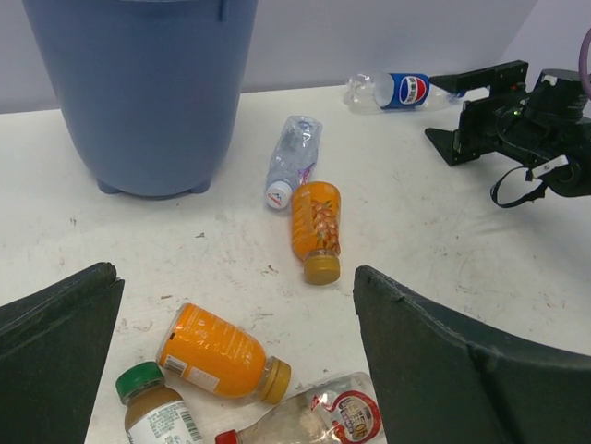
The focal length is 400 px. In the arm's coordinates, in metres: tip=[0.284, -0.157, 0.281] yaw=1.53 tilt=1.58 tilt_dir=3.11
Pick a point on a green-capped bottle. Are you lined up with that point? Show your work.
Green-capped bottle: pixel (153, 416)
Going straight down, the gripper lands at: (201, 438)
Offset right in the image ~ -0.040 m
Offset up in the image ~ 0.003 m
Image right, in the arm's axes = (cos(yaw), sin(yaw)) = (cos(1.53), sin(1.53)) = (0.041, 0.999)
Image up, in the arm's axes = (-sin(yaw), cos(yaw)) = (-0.999, 0.041)
Move = offset right * image right + offset up * image up = -0.040 * (0.041, 0.999) + 0.003 * (-0.999, 0.041) = (-0.005, -0.040) m
Target = tip + move = (0.284, -0.157) + (-0.005, -0.040) = (0.279, -0.197) m
Distance to move = sqrt((-0.005)**2 + (-0.040)**2) = 0.040 m
Lined up (within 0.02 m)? 0.040 >= 0.02, so no
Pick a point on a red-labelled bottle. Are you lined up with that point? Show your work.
Red-labelled bottle: pixel (319, 418)
Going straight down, the gripper lands at: (201, 438)
Offset right in the image ~ 0.094 m
Offset up in the image ~ 0.008 m
Image right, in the arm's axes = (cos(yaw), sin(yaw)) = (cos(1.53), sin(1.53)) = (0.041, 0.999)
Image up, in the arm's axes = (-sin(yaw), cos(yaw)) = (-0.999, 0.041)
Move = offset right * image right + offset up * image up = 0.094 * (0.041, 0.999) + 0.008 * (-0.999, 0.041) = (-0.004, 0.094) m
Target = tip + move = (0.284, -0.157) + (-0.004, 0.094) = (0.280, -0.063) m
Distance to move = sqrt((-0.004)**2 + 0.094**2) = 0.094 m
Lined up (within 0.02 m)? 0.094 >= 0.02, so no
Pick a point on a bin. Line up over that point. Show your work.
Bin: pixel (139, 92)
Going straight down, the gripper lands at: (201, 438)
Offset right in the image ~ -0.087 m
Offset up in the image ~ 0.246 m
Image right, in the arm's axes = (cos(yaw), sin(yaw)) = (cos(1.53), sin(1.53)) = (0.041, 0.999)
Image up, in the arm's axes = (-sin(yaw), cos(yaw)) = (-0.999, 0.041)
Move = offset right * image right + offset up * image up = -0.087 * (0.041, 0.999) + 0.246 * (-0.999, 0.041) = (-0.249, -0.077) m
Target = tip + move = (0.284, -0.157) + (-0.249, -0.077) = (0.035, -0.234) m
Distance to move = sqrt((-0.249)**2 + (-0.077)**2) = 0.261 m
Lined up before the move (within 0.02 m)? 0.261 >= 0.02, so no
